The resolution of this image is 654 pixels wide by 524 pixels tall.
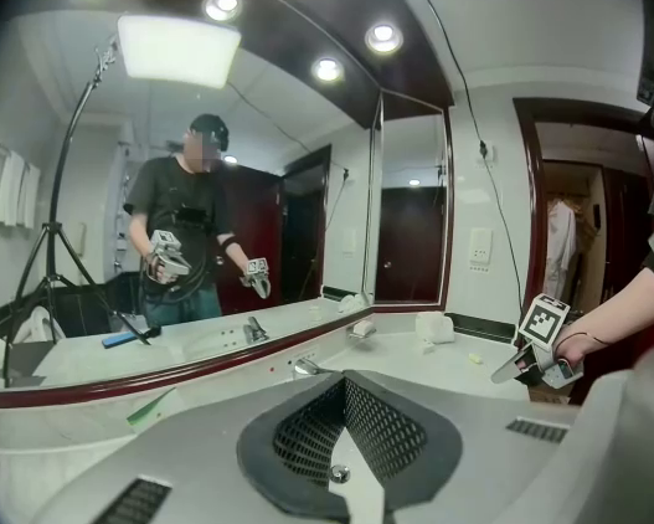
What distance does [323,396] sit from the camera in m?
0.08

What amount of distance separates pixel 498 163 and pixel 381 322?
2.960 ft

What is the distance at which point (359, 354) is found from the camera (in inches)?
23.68

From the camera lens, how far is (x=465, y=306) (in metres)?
0.72

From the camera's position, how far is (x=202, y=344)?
0.60 metres

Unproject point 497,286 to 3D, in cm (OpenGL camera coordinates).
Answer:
(73.3, -9.4, -62.4)

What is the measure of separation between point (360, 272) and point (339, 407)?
1073mm

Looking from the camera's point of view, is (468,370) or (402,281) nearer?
(468,370)

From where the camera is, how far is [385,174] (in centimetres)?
106.4

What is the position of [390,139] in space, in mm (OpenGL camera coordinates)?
(373, 756, -1007)

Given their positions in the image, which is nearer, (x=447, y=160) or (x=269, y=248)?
(x=447, y=160)

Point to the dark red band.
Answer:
(135, 385)

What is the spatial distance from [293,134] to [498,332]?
1965 millimetres

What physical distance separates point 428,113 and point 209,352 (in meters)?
1.55

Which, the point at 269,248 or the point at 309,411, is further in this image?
the point at 269,248

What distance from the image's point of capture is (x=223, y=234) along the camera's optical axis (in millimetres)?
891

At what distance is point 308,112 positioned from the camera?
1177 millimetres

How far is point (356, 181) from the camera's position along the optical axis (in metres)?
1.15
